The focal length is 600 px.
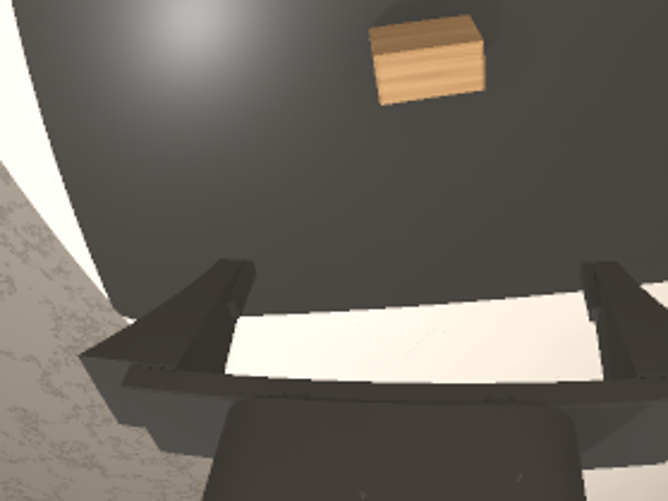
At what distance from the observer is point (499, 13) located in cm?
22.2

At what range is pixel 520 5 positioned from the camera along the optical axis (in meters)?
0.220

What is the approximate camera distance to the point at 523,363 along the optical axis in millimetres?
399

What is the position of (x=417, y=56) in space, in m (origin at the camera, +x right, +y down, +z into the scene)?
(0.029, -0.070, 0.207)

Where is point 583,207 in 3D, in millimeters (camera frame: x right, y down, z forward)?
(131, -22, 299)

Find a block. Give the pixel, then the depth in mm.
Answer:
[427, 58], 208 mm

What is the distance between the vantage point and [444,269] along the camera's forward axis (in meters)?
0.327

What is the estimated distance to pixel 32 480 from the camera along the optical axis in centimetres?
221.2

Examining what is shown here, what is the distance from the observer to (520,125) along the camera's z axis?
262mm

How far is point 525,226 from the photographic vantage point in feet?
1.006

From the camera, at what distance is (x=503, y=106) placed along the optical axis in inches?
10.01
